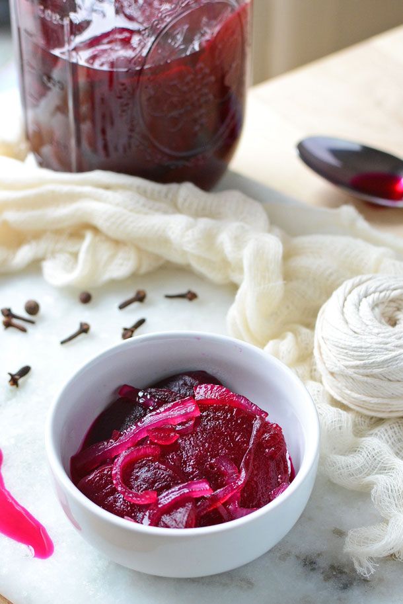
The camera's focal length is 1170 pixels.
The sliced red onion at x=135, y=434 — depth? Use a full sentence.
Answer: The photo places the sliced red onion at x=135, y=434 at a depth of 438 mm.
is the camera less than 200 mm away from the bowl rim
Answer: no
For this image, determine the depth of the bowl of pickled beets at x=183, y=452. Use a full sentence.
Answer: The estimated depth of the bowl of pickled beets at x=183, y=452 from the camera is 432 mm.
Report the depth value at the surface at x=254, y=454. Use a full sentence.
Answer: Along the camera's viewing axis, the surface at x=254, y=454 is 431 mm out.
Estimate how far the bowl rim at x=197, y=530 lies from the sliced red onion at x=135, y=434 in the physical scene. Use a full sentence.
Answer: The sliced red onion at x=135, y=434 and the bowl rim at x=197, y=530 sit about 58 mm from each other.
